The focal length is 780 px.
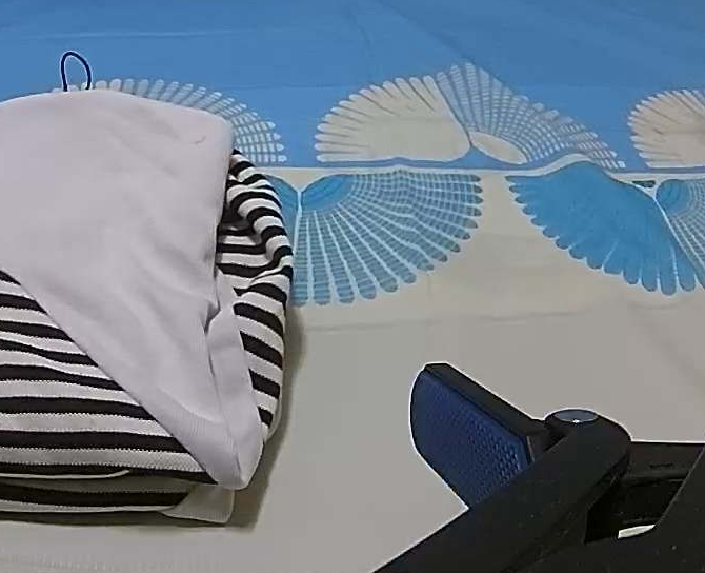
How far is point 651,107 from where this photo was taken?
736 millimetres

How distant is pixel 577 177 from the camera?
24.54 inches

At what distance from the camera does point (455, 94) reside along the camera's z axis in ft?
2.366

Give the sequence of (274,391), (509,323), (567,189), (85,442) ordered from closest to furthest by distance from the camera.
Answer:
(85,442) → (274,391) → (509,323) → (567,189)

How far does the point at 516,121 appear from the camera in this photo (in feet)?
2.261

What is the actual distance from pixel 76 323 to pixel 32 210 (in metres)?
0.082

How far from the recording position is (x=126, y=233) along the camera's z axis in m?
0.416

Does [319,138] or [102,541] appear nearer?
[102,541]

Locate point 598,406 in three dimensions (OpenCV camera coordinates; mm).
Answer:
(144, 70, 440)

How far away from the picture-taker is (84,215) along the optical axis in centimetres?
41.5

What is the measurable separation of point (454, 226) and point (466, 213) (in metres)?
0.021

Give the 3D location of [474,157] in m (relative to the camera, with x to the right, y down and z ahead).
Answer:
(0.101, -0.102, 0.635)

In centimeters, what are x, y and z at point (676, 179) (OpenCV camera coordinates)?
(28.2, -8.2, 63.7)

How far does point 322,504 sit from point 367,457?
3.6cm

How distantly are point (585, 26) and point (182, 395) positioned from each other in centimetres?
73.4

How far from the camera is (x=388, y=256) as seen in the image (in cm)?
52.8

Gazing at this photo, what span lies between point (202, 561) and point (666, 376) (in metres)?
0.293

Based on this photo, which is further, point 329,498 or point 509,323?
point 509,323

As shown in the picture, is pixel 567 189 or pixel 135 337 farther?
pixel 567 189

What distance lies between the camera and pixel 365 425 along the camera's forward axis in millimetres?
414

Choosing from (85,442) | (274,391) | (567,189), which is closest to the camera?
(85,442)

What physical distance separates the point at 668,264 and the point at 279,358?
0.310 meters

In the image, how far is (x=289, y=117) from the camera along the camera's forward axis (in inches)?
26.23
